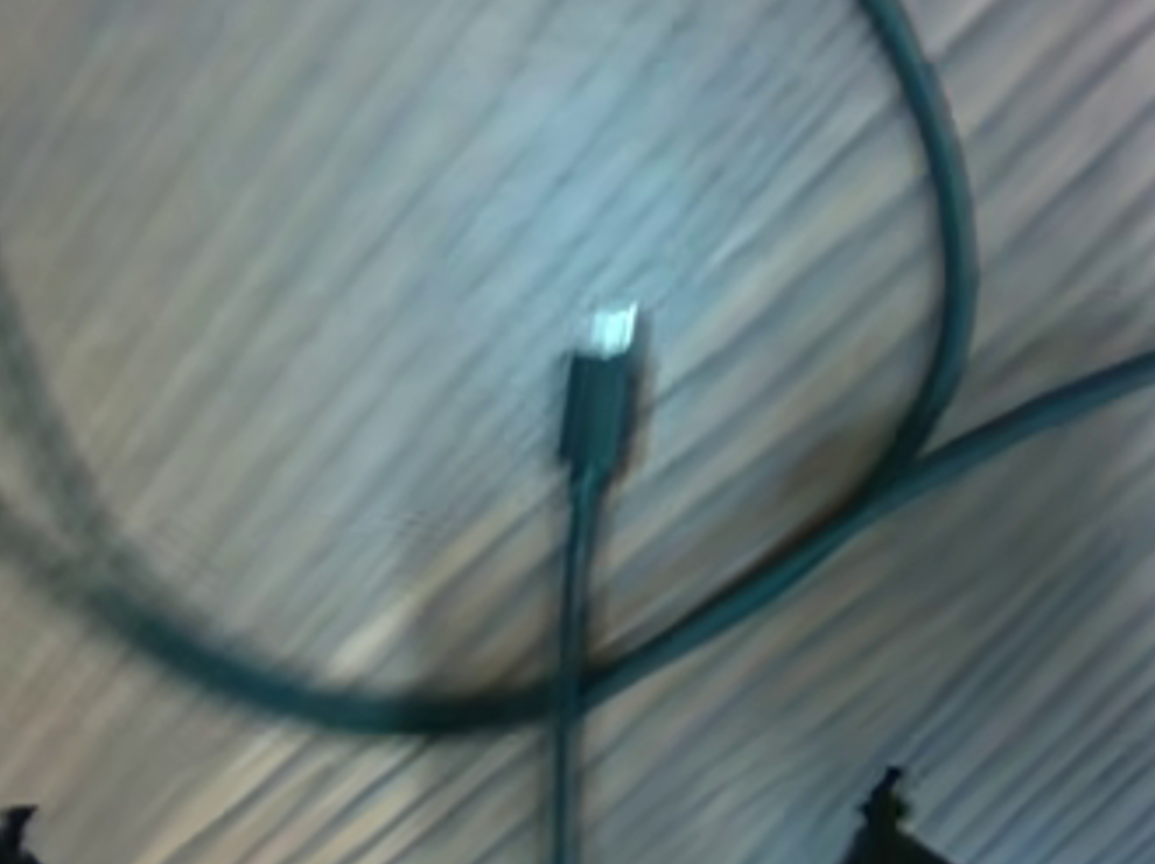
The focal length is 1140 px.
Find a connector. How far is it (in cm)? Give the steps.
Position in the image: (607, 362)
Endpoints: (594, 484), (612, 310)
Size in the image = sqrt((612 - 594)^2 + (484 - 310)^2) = 175 px
Actual size ≈ 3.0 cm
Distance = focal length * actual size / size in the image = 1140 * 3.0 / 175 = 19.5 cm
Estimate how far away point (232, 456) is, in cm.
21.1
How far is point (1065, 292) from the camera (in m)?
0.17
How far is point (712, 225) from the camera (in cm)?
18.6
